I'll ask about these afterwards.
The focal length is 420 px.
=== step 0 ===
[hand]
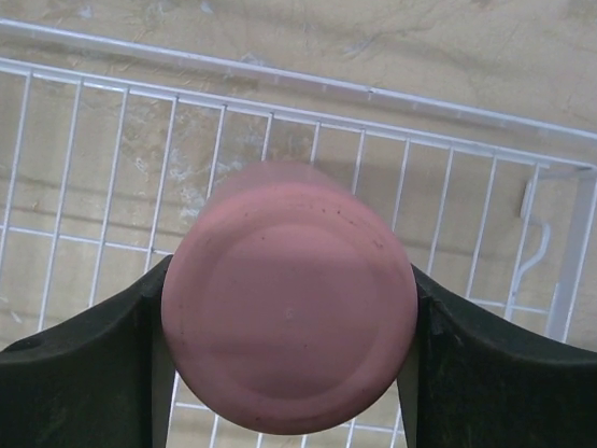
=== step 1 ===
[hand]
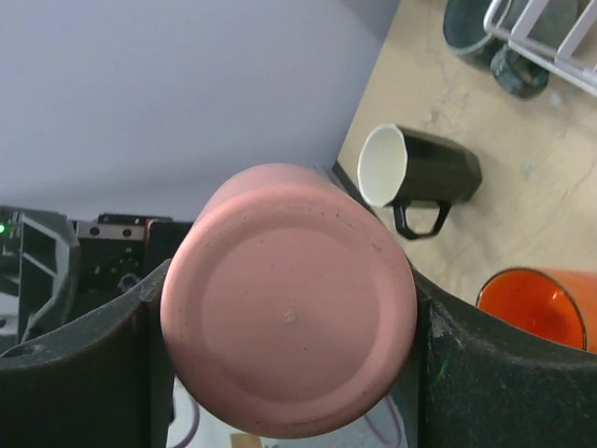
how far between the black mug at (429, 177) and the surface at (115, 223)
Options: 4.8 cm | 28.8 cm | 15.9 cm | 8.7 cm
28.8 cm

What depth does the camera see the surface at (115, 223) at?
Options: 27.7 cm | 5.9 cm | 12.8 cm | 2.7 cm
27.7 cm

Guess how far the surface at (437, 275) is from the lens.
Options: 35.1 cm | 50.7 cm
50.7 cm

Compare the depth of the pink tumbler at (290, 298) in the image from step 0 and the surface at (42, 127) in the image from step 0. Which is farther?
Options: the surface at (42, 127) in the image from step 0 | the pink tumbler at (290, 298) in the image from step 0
the surface at (42, 127) in the image from step 0

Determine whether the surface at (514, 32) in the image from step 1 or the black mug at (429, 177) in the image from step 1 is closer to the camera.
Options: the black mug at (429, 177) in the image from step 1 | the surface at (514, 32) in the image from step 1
the surface at (514, 32) in the image from step 1

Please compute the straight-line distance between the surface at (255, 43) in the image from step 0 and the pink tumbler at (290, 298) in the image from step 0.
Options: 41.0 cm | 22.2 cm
22.2 cm

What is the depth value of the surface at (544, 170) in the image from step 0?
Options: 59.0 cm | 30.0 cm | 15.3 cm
30.0 cm

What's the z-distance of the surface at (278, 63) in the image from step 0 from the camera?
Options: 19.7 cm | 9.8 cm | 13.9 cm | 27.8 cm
27.8 cm

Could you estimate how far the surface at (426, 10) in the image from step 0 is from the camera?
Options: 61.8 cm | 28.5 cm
28.5 cm

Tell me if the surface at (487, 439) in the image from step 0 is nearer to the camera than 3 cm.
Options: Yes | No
No

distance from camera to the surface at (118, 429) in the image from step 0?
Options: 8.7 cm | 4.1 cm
8.7 cm

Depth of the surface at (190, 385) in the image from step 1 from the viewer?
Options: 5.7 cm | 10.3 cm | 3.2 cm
10.3 cm

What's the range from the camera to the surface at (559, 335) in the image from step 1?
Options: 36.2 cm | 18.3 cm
36.2 cm

